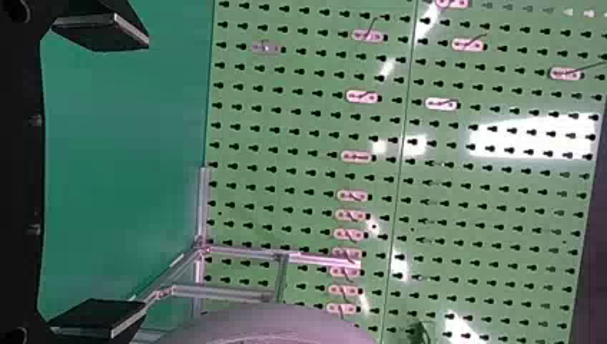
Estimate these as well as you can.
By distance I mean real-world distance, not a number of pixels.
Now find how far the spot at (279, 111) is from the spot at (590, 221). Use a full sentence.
The distance of the spot at (590, 221) from the spot at (279, 111) is about 92.2 centimetres.
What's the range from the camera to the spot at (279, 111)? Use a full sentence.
Relative to the camera, the spot at (279, 111) sits at a depth of 79.4 centimetres.
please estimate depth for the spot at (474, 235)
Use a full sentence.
The distance between the lens and the spot at (474, 235) is 79.5 centimetres.
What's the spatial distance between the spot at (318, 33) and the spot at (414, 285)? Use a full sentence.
The estimated distance from the spot at (414, 285) to the spot at (318, 33) is 69.5 centimetres.
